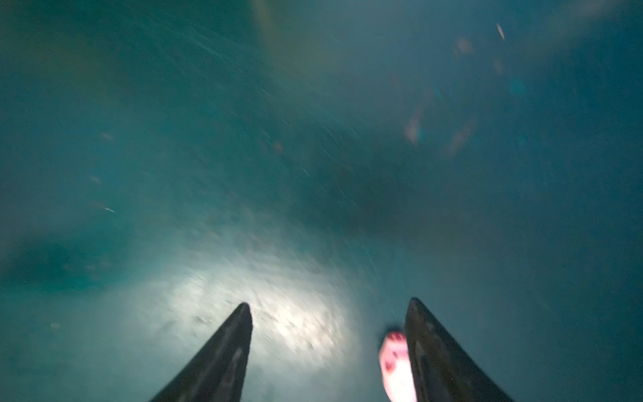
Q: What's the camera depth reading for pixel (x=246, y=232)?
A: About 21.3 centimetres from the camera.
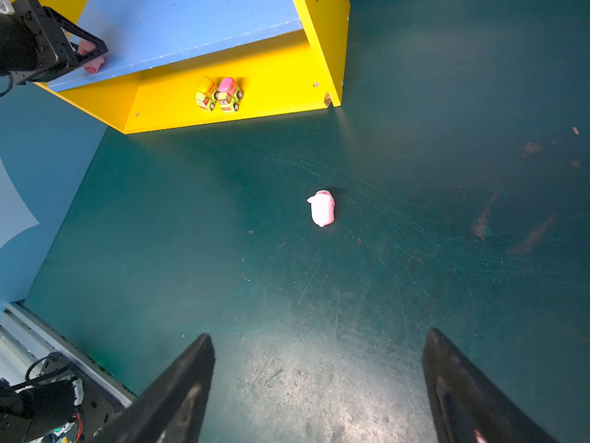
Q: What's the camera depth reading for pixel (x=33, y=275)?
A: About 57.9 centimetres from the camera.
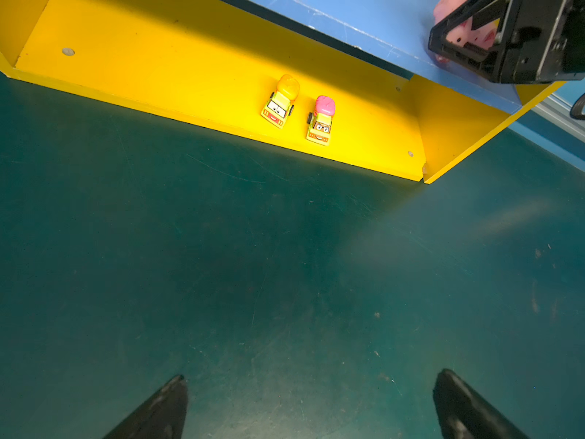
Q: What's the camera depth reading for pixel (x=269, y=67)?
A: About 34.6 centimetres from the camera.
